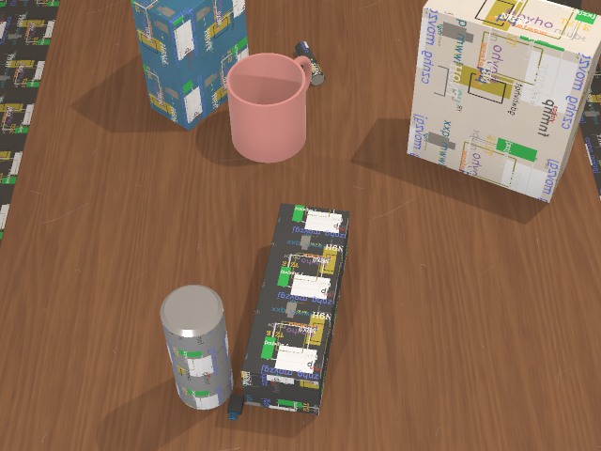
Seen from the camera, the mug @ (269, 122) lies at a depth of 101.9 centimetres.
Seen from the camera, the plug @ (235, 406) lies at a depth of 86.6 centimetres.
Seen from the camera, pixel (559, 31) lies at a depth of 88.8 centimetres.
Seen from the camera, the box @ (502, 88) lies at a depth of 94.0 centimetres.
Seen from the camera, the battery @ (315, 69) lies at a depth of 114.2 centimetres.
